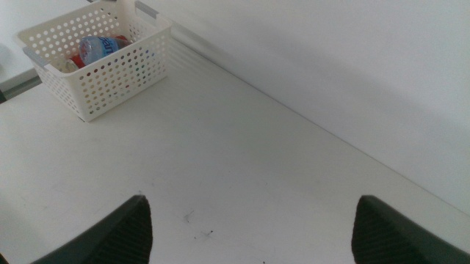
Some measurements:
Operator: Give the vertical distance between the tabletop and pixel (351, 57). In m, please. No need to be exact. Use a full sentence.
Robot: Relative to the tabletop, the height of pixel (351, 57) is 0.21 m.
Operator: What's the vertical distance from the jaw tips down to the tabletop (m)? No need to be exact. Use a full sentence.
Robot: The fingertips are 0.46 m off the tabletop.
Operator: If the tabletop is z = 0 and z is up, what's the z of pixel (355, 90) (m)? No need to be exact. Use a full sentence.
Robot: Pixel (355, 90) is 0.15 m above the tabletop.
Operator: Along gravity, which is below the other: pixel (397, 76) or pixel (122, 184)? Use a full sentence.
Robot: Of pixel (397, 76) and pixel (122, 184), pixel (122, 184) is lower.
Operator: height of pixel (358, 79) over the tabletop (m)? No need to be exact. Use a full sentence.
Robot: Measured up from the tabletop, pixel (358, 79) is at 0.17 m.
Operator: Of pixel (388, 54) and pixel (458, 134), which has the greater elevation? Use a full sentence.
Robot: Of pixel (388, 54) and pixel (458, 134), pixel (388, 54) is higher.
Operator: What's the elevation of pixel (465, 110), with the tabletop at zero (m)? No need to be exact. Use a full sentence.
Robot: Relative to the tabletop, the height of pixel (465, 110) is 0.22 m.
